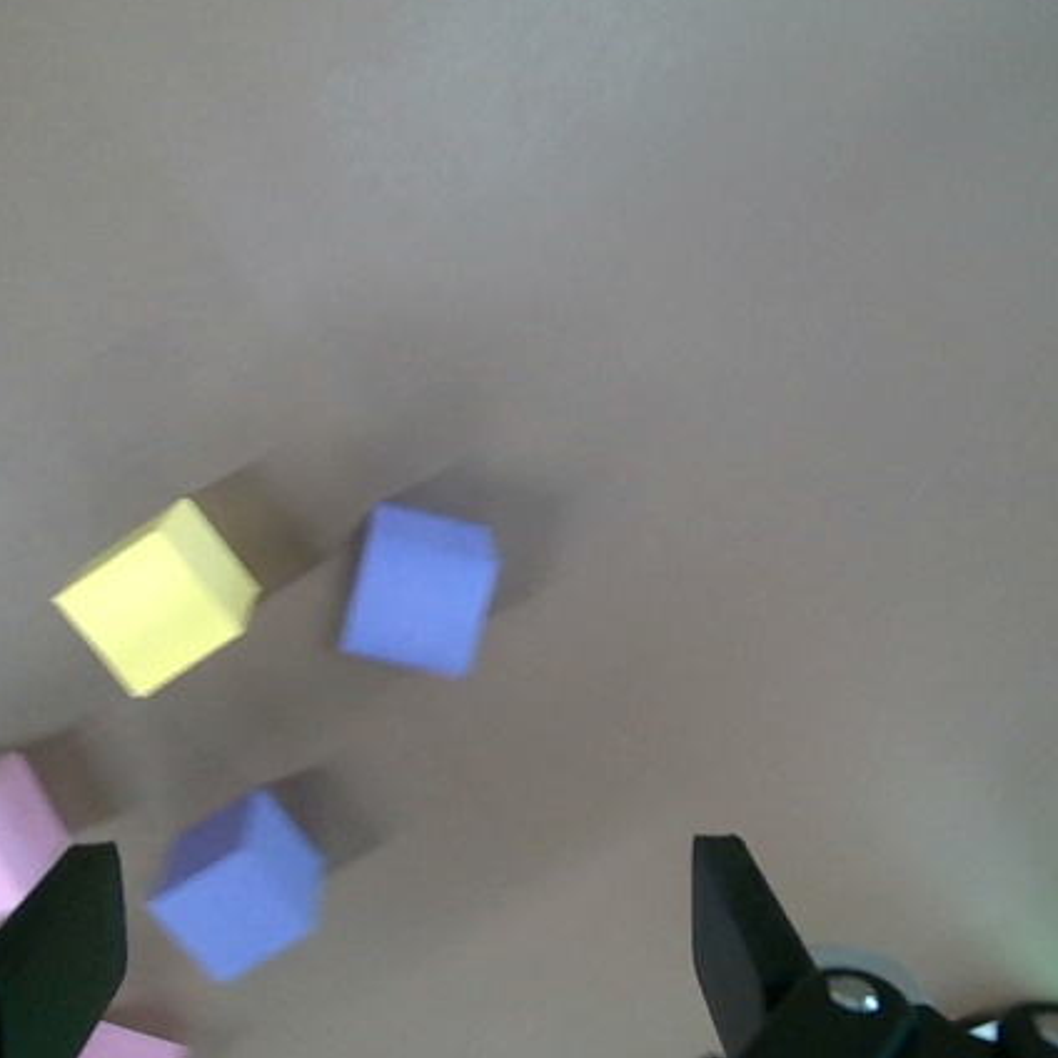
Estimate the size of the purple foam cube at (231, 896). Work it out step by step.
Physical size ≈ 8.3 cm
Edge pixels: (178, 941), (305, 836)
Size in pixels = sqrt((305 - 178)^2 + (941 - 836)^2) = 165 px
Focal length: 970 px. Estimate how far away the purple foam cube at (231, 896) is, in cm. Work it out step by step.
Distance from the camera = focal length * physical size / size in pixels = 970 * 8.3 / 165 = 48.8 cm
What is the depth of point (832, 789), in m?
0.564
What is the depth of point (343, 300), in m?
0.475
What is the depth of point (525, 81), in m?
0.452
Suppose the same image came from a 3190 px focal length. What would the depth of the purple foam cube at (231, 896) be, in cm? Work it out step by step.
Distance from the camera = focal length * physical size / size in pixels = 3190 * 8.3 / 165 = 160.5 cm
